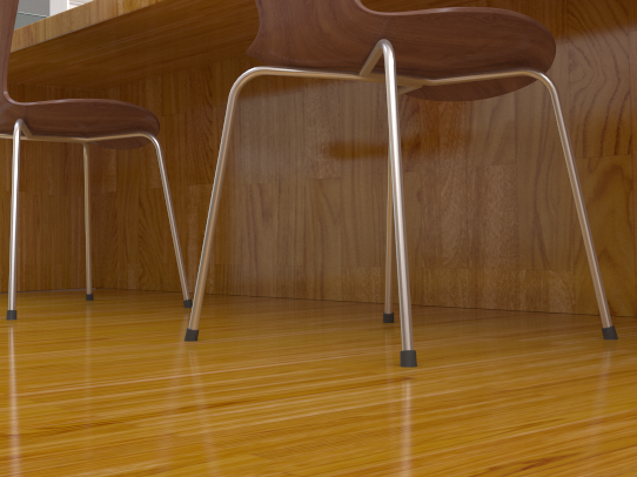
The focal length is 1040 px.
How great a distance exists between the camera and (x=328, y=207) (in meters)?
2.20

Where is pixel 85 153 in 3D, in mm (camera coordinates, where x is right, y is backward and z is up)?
(-510, -2296, 187)

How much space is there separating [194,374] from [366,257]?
1089 mm

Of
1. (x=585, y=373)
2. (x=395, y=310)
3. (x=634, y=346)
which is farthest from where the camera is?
(x=395, y=310)

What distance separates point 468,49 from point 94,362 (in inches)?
22.4

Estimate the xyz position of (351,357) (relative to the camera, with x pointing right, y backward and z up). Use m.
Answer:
(0.04, -1.16, -0.13)

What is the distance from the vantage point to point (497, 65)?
1356 mm

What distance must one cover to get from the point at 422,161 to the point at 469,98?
52cm

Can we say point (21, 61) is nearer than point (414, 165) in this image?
No

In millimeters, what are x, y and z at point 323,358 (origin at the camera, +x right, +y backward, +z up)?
(6, -1158, -132)

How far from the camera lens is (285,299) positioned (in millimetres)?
2286

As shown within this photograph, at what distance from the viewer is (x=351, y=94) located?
2.14m

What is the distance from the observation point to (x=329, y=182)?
220cm

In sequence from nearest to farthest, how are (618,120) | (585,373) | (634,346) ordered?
(585,373) < (634,346) < (618,120)

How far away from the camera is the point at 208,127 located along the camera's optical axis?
2544mm

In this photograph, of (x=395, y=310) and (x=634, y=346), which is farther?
(x=395, y=310)

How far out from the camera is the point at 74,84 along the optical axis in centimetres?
283

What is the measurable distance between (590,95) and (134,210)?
148 centimetres

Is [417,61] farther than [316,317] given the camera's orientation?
No

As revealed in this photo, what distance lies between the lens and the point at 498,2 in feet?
6.01

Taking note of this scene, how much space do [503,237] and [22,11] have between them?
921 cm

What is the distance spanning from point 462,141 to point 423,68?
1.88ft

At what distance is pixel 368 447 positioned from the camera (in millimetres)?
674
